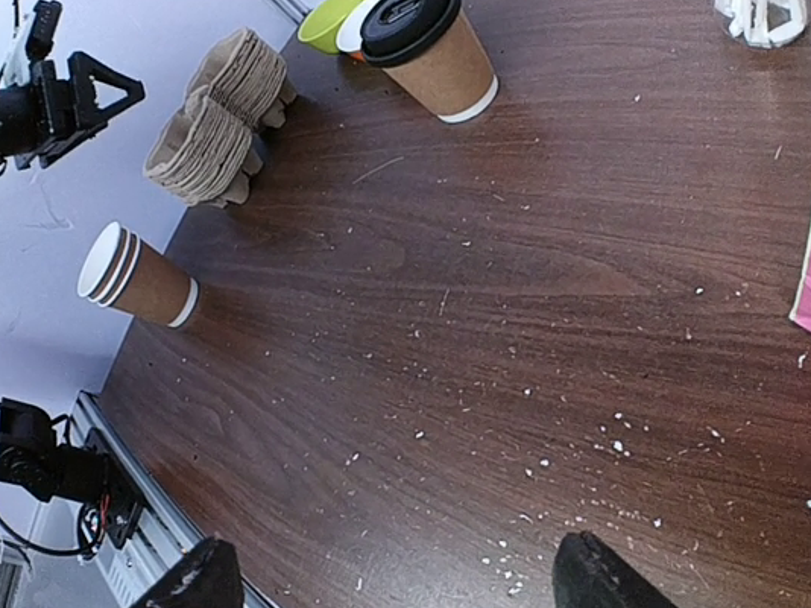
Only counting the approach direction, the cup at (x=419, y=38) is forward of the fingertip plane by 31 centimeters.
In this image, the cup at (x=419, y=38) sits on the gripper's right.
